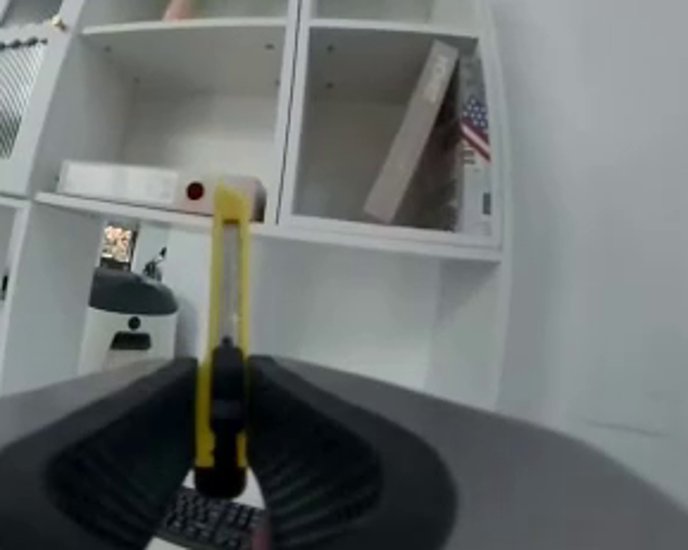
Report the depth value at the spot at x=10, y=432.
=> 0.051 m
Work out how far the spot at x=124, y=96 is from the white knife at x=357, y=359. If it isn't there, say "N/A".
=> N/A
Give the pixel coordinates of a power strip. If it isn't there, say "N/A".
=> N/A
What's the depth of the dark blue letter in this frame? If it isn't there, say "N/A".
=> N/A
